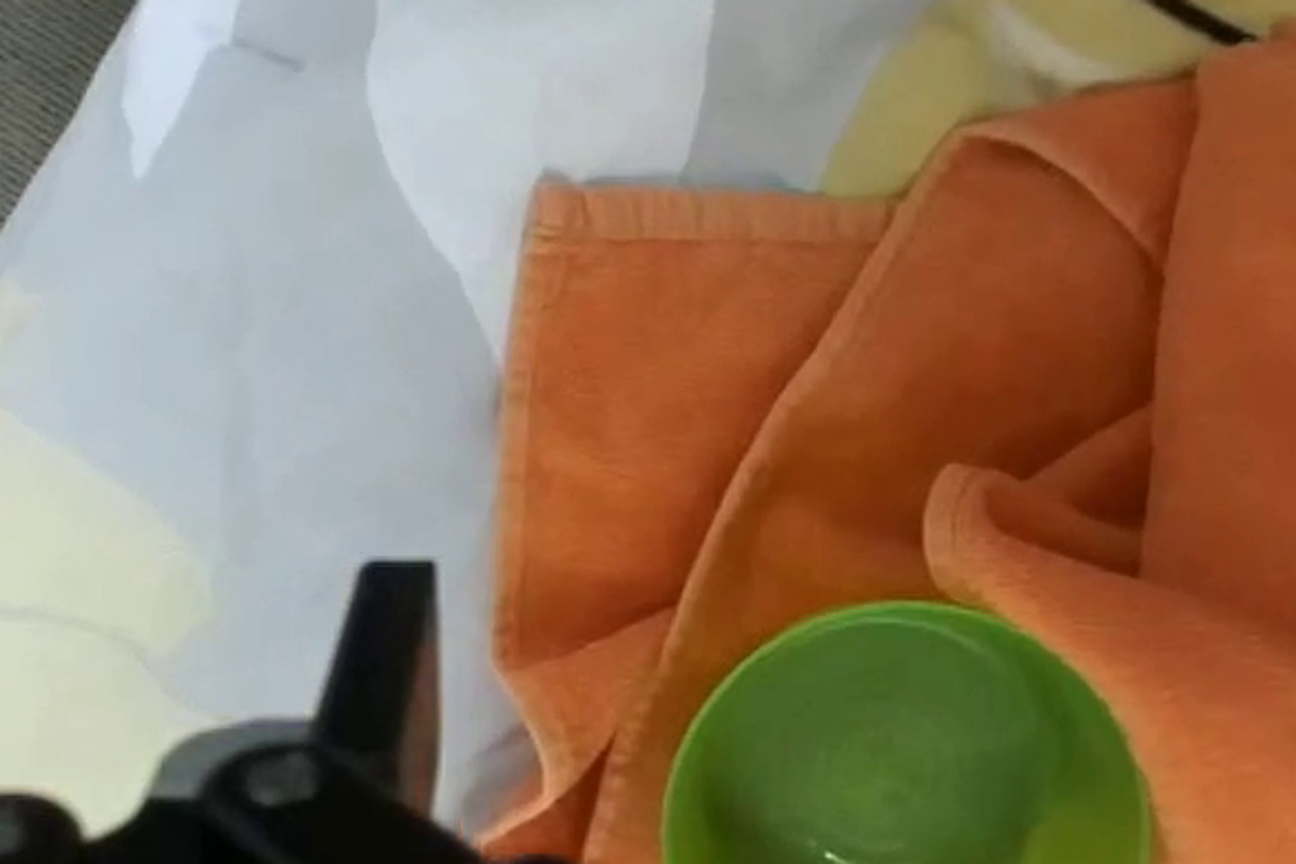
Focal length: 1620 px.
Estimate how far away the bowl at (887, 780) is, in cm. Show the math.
Actual size ≈ 11.9 cm
Edge pixels: (664, 807), (1144, 785)
Size in the image = √((1144 - 664)² + (807 - 785)²) = 481 px
Distance from the camera = focal length × actual size / size in the image = 1620 × 11.9 / 481 = 40.1 cm
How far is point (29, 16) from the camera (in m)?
1.069
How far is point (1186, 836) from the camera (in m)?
0.386
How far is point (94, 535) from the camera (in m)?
0.422
